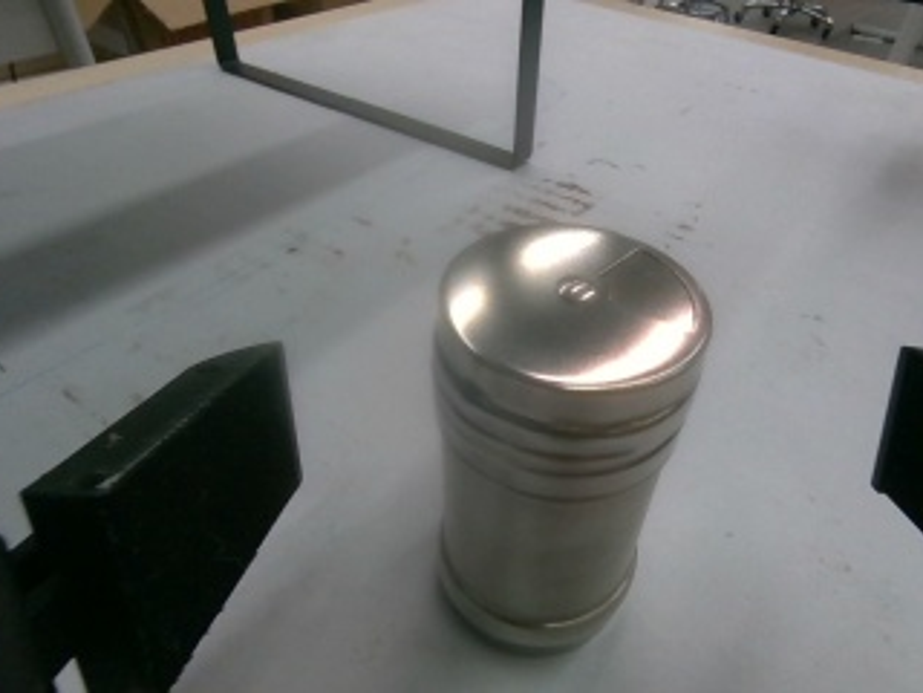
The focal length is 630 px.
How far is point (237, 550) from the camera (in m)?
0.079
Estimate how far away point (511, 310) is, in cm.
8.9
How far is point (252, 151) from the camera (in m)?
0.291
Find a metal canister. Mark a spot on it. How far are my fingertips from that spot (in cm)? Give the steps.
Where the fingertips would meet: pixel (576, 389), depth ≈ 11.4 cm
Metal canister: pixel (575, 321), depth ≈ 8.8 cm
Forward = object depth - fingertip depth = 8.8 - 11.4 = -2.6 cm
Right of the fingertips ≈ -0.2 cm
Down from the fingertips ≈ -1.1 cm
Straight-line distance = √(forward² + right² + down²) = √((-2.6)² + (-0.2)² + (-1.1)²) = 2.8 cm
